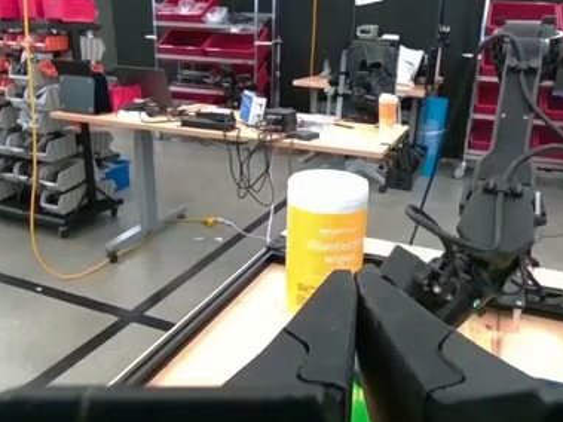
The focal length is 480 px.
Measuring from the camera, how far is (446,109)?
4.130m

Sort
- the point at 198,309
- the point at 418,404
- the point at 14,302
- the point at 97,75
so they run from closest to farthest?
the point at 418,404, the point at 198,309, the point at 14,302, the point at 97,75

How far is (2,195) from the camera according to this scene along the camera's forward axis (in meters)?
3.131

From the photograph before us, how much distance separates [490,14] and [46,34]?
337.9cm

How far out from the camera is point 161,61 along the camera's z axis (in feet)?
17.103

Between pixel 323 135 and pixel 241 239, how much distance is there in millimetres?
1021

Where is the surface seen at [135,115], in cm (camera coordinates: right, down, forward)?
(-76.1, -50.3, 257.7)

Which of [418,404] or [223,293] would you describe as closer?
[418,404]

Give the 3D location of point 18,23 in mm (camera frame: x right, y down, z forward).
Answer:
(-1400, -1003, 2642)

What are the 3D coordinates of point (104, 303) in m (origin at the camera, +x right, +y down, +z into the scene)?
(-0.820, 0.433, 2.289)

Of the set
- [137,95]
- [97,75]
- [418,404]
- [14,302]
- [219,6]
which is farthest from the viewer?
[219,6]

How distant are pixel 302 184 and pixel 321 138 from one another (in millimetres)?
1613

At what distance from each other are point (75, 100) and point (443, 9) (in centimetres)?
321.8

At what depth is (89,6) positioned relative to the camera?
111.51 inches

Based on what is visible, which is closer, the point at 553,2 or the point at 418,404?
the point at 418,404

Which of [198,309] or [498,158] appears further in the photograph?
[198,309]

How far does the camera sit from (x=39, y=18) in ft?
8.616

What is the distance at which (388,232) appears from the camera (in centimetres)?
306.8

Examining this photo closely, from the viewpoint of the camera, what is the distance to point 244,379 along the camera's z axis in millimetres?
62

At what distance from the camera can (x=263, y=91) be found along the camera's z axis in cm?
501.5

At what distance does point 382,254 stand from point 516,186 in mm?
471

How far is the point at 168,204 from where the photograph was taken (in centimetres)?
355.4

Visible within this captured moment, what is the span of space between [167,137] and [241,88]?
8.929 feet
